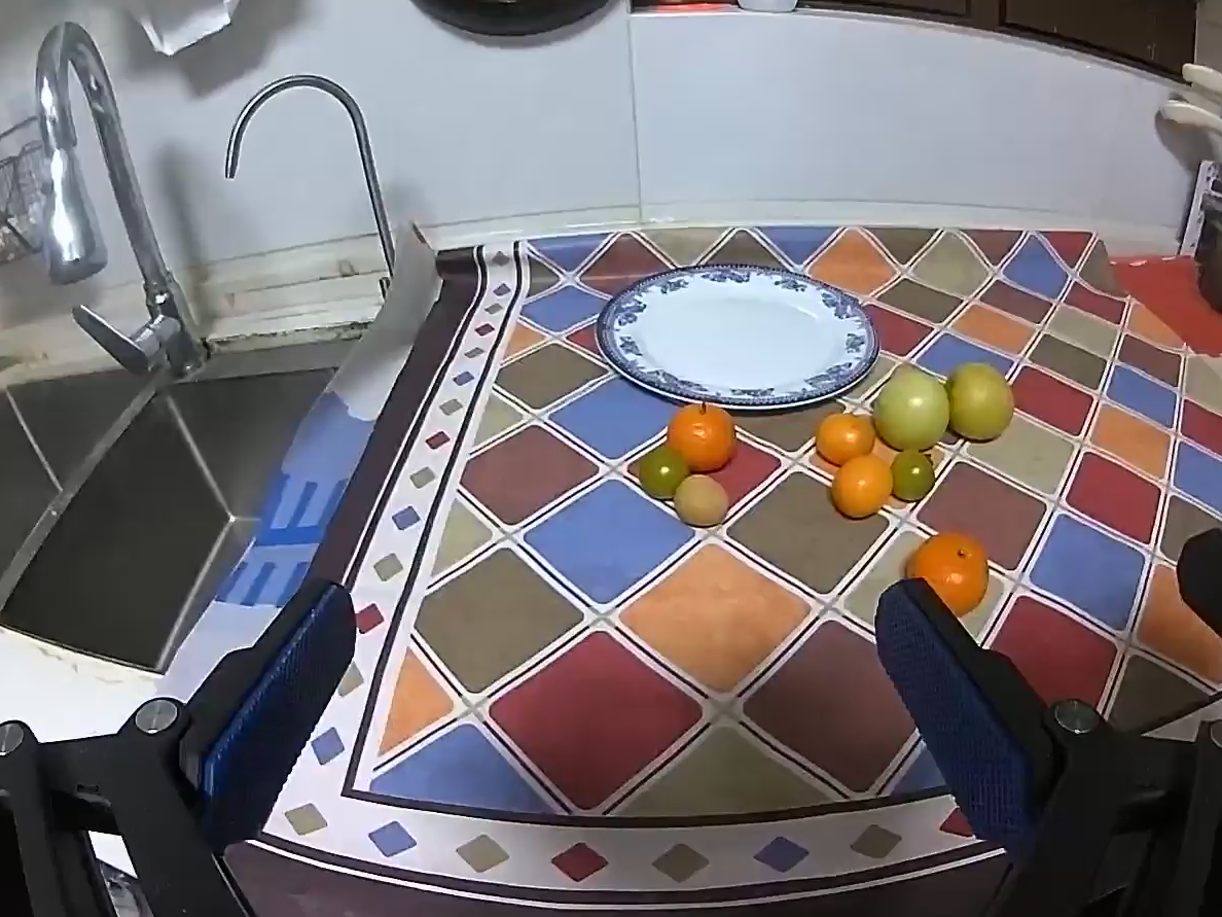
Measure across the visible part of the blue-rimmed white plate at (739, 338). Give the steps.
Real size ≈ 21.6 cm
Opposite edges: (598, 337), (875, 337)
Size in pixels = 875 - 598 = 277 px
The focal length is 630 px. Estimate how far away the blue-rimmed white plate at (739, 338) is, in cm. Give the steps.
Distance from the camera = focal length × real size / size in pixels = 630 × 21.6 / 277 = 49.1 cm
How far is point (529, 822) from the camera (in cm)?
20.7
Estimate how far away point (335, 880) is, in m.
0.179
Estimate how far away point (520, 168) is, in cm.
56.6
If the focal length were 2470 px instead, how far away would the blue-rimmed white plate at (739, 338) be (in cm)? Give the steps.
Distance from the camera = focal length × real size / size in pixels = 2470 × 21.6 / 277 = 192.6 cm
